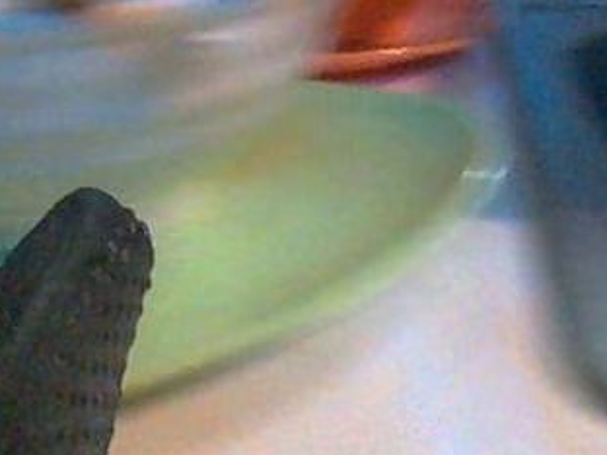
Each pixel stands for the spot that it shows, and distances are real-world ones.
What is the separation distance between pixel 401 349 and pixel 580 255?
6.2 cm

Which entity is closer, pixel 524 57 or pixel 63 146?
pixel 63 146

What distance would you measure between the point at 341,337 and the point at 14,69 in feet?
0.297

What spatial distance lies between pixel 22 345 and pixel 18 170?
10.7 cm

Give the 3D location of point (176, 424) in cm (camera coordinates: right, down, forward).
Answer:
(-2.5, 4.0, 16.0)

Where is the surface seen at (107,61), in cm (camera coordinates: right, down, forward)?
(-3.8, -3.2, 15.1)

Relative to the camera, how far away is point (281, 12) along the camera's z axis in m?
0.172

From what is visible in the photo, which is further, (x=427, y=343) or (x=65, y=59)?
(x=427, y=343)

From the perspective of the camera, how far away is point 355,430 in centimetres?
15.5

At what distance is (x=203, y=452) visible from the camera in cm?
15.3

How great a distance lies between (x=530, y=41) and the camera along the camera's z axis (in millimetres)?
425

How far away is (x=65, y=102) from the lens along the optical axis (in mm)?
155

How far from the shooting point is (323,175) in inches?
9.61

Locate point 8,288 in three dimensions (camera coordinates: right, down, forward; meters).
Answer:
(-0.029, 0.006, 0.078)

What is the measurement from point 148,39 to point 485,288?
0.334 ft

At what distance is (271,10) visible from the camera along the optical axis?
16.8 cm

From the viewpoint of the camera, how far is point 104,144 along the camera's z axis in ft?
0.553

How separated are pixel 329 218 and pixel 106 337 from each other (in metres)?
0.135

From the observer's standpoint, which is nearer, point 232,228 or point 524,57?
point 232,228

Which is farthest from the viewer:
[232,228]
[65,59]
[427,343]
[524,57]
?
[524,57]

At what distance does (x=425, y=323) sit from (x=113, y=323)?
107 millimetres

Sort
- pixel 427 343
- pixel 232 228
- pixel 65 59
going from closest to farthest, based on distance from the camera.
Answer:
pixel 65 59 → pixel 427 343 → pixel 232 228

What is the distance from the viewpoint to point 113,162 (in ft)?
0.573
